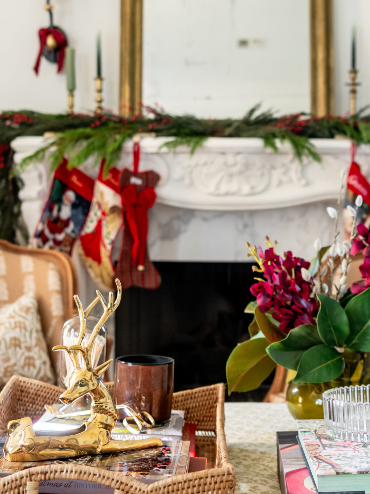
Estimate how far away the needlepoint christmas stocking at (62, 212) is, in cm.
260.5
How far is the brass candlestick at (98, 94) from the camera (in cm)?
275.2
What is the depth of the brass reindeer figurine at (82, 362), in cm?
95.4
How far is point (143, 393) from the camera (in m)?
1.13
